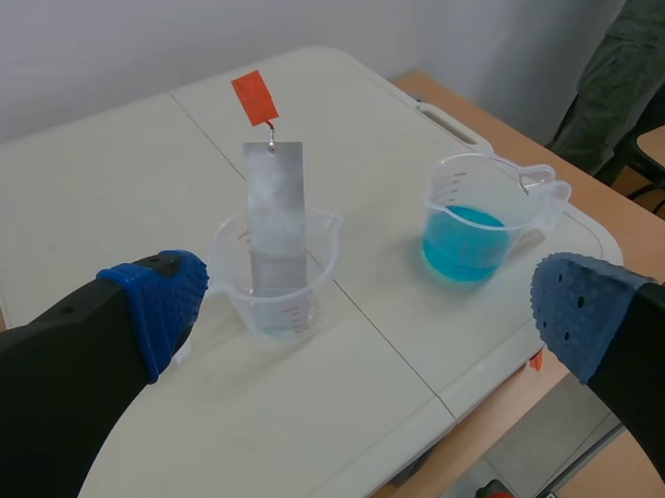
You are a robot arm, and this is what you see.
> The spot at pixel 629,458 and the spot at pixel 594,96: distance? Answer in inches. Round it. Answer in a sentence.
The direct distance between the spot at pixel 629,458 and the spot at pixel 594,96 works out to 37 inches.
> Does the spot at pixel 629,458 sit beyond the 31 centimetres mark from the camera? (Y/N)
Y
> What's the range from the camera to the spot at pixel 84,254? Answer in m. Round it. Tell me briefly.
The spot at pixel 84,254 sits 0.40 metres from the camera.
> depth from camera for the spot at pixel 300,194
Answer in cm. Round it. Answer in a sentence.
Measured from the camera, the spot at pixel 300,194 is 32 centimetres away.
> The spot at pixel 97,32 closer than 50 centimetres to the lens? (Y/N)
N
